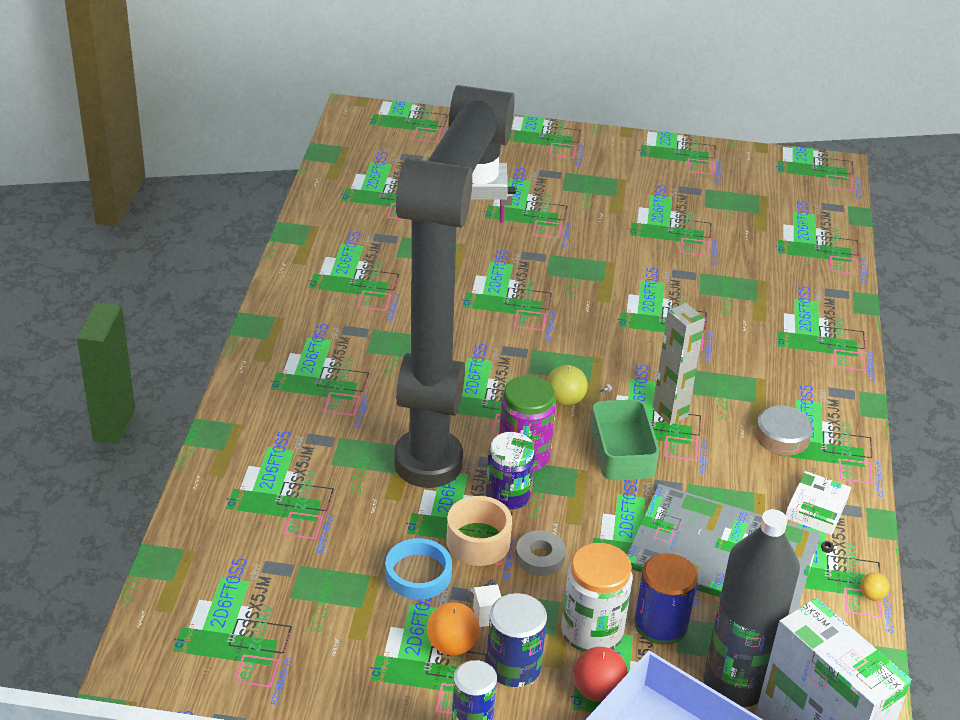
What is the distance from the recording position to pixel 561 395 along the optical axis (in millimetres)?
2479

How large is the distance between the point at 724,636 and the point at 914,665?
1335mm

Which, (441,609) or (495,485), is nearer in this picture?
(441,609)

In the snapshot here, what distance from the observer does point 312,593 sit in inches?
86.30

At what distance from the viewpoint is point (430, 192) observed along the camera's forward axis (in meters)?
2.014

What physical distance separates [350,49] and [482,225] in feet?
4.988

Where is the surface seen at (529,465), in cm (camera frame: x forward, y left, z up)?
(228.4, -7.2, -15.3)

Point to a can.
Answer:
(516, 639)

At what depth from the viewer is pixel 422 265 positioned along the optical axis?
2101 millimetres

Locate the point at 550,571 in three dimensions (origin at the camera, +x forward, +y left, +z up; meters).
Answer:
(2.233, -0.100, -0.299)

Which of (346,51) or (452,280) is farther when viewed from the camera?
(346,51)

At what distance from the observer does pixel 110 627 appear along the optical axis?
213.0 centimetres

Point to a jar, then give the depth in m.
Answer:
(510, 469), 2.274 m

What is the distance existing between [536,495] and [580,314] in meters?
0.445

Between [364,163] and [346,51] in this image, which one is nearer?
[364,163]

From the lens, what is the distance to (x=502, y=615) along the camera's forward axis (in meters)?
2.034

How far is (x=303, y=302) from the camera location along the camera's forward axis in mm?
2683

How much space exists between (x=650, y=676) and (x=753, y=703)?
0.460 ft

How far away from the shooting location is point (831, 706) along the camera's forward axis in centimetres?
191.9
